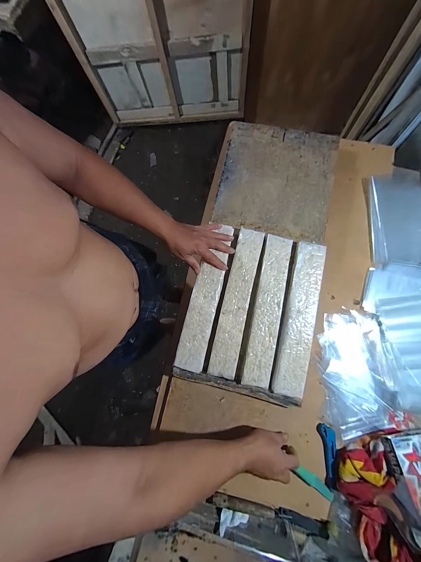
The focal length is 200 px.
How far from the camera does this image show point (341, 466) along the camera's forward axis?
0.45m

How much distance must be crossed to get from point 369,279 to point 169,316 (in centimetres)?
107.7

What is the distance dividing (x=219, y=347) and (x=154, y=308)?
181 millimetres

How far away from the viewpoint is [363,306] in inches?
21.41

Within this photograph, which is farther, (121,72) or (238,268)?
(121,72)

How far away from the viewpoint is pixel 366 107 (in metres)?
1.01

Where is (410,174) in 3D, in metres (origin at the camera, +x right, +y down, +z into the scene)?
(0.623, -0.330, 0.627)

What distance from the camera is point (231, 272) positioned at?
0.51 metres

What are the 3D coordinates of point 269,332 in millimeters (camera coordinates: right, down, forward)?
(141, 123, 479)

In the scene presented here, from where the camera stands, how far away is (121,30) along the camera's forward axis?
1157 mm

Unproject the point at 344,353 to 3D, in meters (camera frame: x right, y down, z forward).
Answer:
(0.353, 0.189, 0.529)

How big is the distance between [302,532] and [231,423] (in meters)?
0.29

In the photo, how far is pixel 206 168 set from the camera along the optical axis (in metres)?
1.60

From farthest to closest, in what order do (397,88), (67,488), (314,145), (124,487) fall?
(397,88)
(314,145)
(124,487)
(67,488)

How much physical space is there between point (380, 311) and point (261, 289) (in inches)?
12.56

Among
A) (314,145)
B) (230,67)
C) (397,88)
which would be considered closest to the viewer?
(314,145)

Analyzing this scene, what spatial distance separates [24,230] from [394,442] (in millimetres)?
732

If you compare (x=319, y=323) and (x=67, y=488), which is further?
(x=319, y=323)

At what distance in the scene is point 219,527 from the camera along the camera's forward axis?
17.77 inches

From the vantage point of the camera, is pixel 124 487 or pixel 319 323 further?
pixel 319 323

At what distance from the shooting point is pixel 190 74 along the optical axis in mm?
1339

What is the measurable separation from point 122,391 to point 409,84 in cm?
210.7

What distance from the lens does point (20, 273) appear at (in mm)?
196
